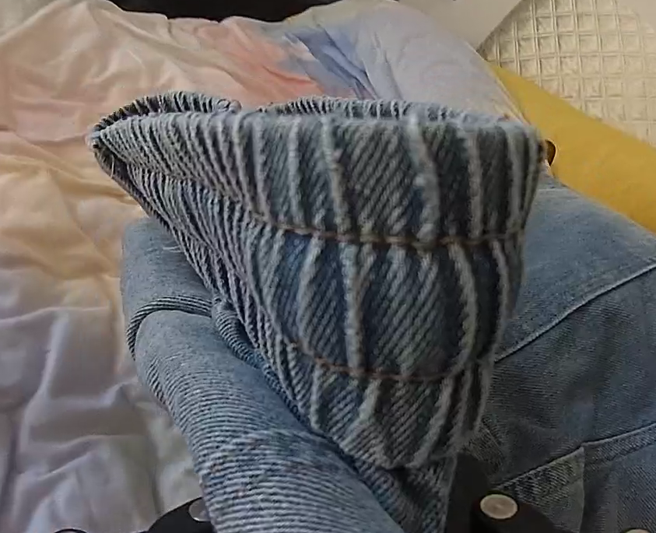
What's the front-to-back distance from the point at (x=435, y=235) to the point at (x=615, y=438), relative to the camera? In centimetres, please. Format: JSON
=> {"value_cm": 7.4}
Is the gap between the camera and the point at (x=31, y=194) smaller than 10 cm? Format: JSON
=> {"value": false}
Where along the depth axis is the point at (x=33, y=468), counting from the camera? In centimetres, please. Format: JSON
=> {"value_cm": 18.9}
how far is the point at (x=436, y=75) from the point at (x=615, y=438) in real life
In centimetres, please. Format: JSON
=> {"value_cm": 61.0}
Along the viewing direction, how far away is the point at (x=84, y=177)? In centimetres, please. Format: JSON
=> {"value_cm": 30.9}
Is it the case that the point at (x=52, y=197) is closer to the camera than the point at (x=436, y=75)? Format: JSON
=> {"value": true}
